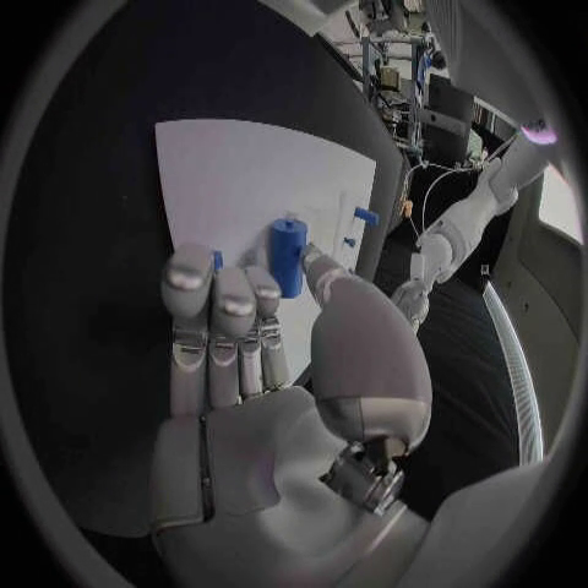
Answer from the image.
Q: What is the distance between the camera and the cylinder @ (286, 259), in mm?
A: 148 mm
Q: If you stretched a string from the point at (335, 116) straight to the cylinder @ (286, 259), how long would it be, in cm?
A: 16.3 cm
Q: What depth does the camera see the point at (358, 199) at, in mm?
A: 275 mm
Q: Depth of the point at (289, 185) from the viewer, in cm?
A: 14.8 cm
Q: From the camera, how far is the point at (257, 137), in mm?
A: 106 mm
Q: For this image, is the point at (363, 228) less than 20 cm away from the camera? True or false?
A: false
